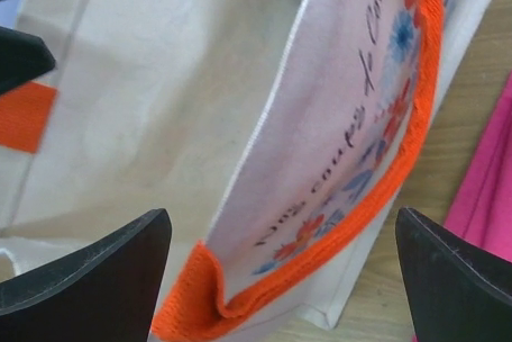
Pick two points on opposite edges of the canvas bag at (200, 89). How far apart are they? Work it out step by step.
True span ≈ 23.1 cm
Endpoints: (24, 5), (399, 185)
Span in the image = √((399 - 24)² + (185 - 5)²) = 416 px
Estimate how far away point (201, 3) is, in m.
0.30
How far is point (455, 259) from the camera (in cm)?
9.7
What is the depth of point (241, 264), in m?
0.19
